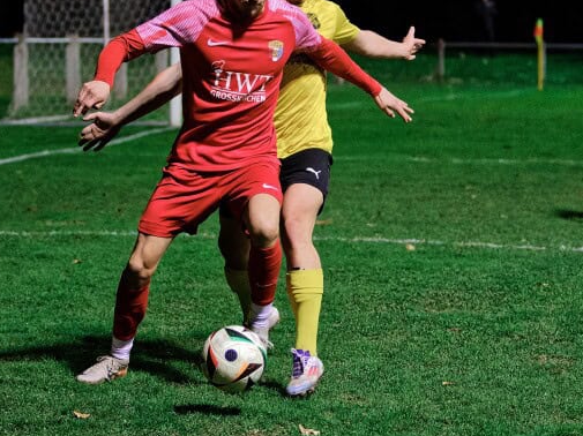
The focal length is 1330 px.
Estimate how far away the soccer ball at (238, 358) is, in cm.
528.9
